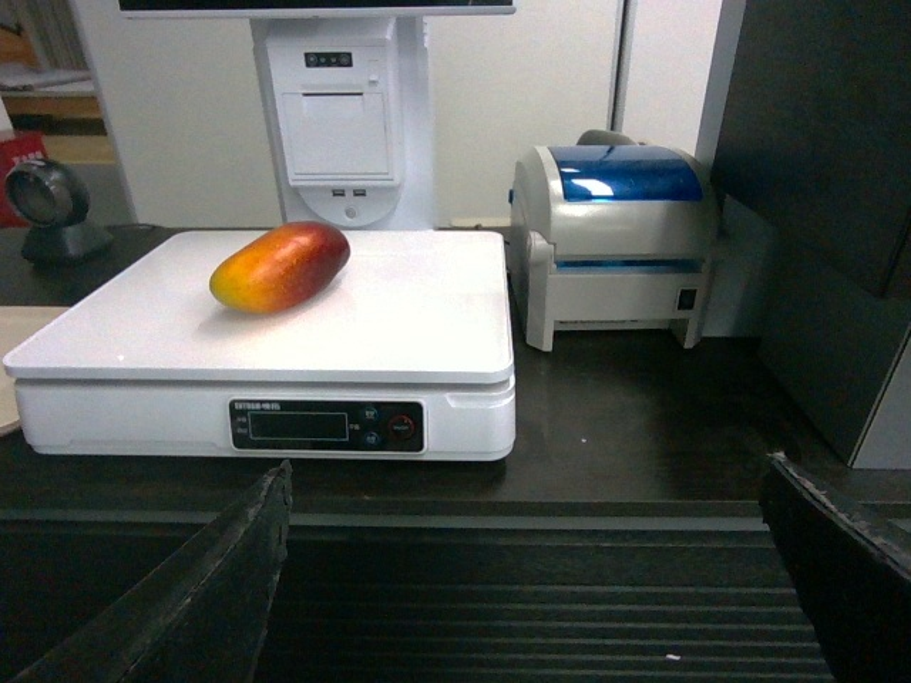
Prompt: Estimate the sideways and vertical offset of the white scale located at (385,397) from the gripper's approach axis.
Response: 0.066 m to the left, 0.145 m down.

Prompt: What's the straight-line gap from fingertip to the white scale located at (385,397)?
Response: About 0.286 m.

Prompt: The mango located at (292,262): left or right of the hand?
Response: Left.

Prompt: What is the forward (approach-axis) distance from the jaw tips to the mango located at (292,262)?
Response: About 0.327 m.

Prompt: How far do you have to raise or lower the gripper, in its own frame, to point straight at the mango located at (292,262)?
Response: 0.085 m down.

